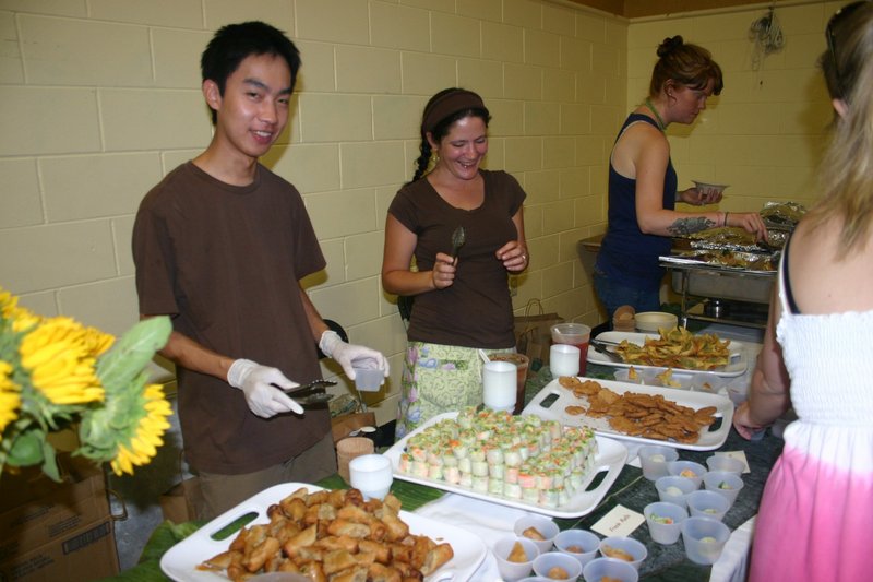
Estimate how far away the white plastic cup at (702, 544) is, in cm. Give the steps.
Edge pixels: (681, 533), (730, 533)
True size: about 8.8 cm
Apparent size = 730 - 681 = 49 px
Focal length: about 670 px
Depth = focal length * true size / apparent size = 670 * 8.8 / 49 = 120.3 cm
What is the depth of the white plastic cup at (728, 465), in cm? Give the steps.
Edge pixels: (706, 461), (746, 466)
True size: about 8.8 cm
Apparent size = sqrt((746 - 706)^2 + (466 - 461)^2) = 40 px
Depth = focal length * true size / apparent size = 670 * 8.8 / 40 = 147.4 cm
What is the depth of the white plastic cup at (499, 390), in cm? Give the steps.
Edge pixels: (499, 360), (499, 411)
True size: about 13.3 cm
Apparent size = 411 - 360 = 51 px
Depth = focal length * true size / apparent size = 670 * 13.3 / 51 = 174.7 cm
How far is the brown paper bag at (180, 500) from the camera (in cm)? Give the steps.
Edge pixels: (184, 480), (184, 522)
True size: about 14.9 cm
Apparent size = 522 - 480 = 42 px
Depth = focal length * true size / apparent size = 670 * 14.9 / 42 = 237.7 cm
